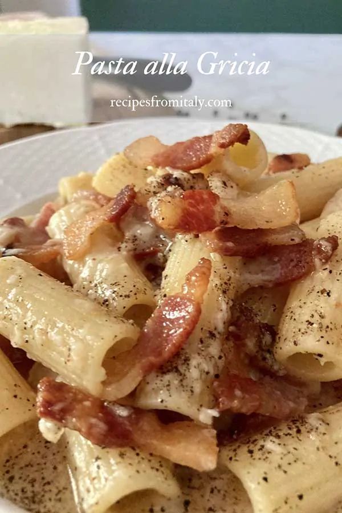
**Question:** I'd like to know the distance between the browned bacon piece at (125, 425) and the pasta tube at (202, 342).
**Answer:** Just about 3 cm.

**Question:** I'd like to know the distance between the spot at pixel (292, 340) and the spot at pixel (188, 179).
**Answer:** Just about 6 cm.

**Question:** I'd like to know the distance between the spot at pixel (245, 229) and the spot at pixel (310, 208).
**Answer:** Just about 5 cm.

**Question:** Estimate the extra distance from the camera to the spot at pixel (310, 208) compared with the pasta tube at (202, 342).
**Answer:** Close to 6 cm.

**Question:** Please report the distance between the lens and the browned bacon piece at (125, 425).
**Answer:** Around 22 cm.

